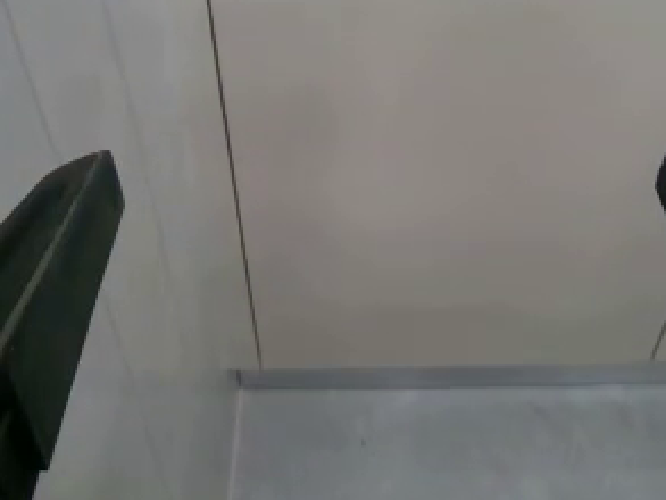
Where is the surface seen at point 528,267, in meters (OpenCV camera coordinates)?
(0.162, 0.013, 0.616)

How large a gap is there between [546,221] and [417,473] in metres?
0.338

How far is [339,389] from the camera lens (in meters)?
0.835

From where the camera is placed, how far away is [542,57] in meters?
0.480

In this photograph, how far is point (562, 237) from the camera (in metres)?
0.591

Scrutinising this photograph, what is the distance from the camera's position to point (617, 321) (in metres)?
0.670

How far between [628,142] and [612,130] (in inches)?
0.67

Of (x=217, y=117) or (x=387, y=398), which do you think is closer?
(x=217, y=117)

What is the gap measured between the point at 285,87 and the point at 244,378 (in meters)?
0.422

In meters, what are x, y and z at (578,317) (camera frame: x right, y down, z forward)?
(0.220, 0.059, 0.665)

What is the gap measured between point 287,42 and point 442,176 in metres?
0.157

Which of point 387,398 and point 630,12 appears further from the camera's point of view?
point 387,398

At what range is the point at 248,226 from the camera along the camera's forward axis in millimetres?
598

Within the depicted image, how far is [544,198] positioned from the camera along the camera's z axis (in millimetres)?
563

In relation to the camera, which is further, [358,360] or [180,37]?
[358,360]

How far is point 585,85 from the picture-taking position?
49.6 centimetres

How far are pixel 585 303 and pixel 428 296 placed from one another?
0.138 meters

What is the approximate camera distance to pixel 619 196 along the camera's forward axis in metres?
0.562

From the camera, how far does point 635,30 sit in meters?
0.469

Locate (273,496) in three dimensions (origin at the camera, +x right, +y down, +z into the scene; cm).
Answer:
(-6.1, 25.0, 76.9)

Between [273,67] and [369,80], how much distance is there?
2.53 inches
